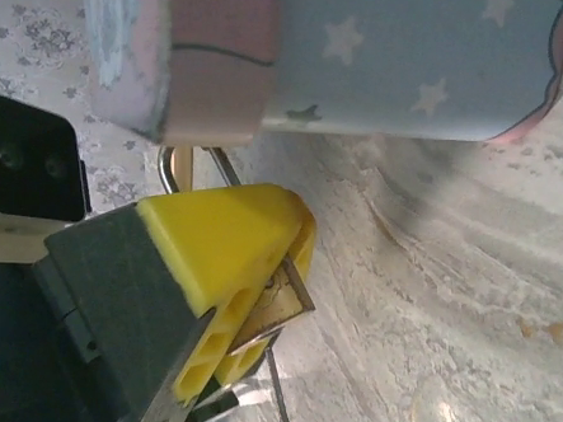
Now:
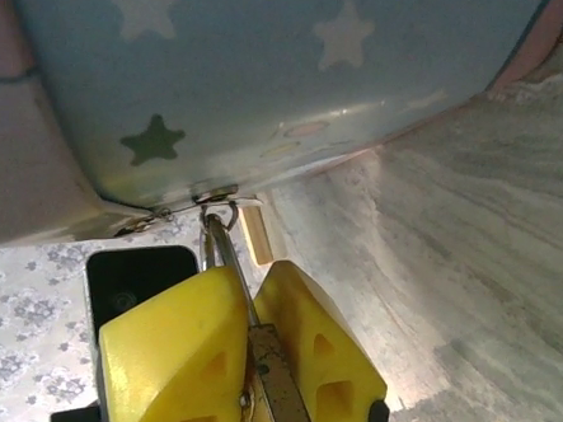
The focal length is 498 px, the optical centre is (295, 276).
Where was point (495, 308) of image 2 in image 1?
out of view
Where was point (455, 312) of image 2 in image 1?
[501, 204]
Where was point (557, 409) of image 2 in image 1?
out of view
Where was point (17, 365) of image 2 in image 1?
out of view
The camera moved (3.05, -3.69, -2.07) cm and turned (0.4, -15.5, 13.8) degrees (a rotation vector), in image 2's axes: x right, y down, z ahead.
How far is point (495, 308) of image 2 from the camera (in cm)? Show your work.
In image 1: out of view, so can't triangulate
Depth: about 9.6 cm
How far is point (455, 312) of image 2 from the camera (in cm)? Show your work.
In image 1: (501, 204)
Lens distortion: small
Corrected for the turn = (501, 204) rotated by (-0.4, 15.5, -13.8) degrees = (653, 123)
Disparity in x = 653 - 455 = 198 px
Pixels from centre = 653 - 295 = 358 px
Depth = (focal length * move right - pixels from centre * move ahead) / disparity = (498 * 3.05 - 358 * (-2.07)) / 198 = (1518.9 - (-741.06)) / 198 = 2259.96 / 198 = 11.4 cm
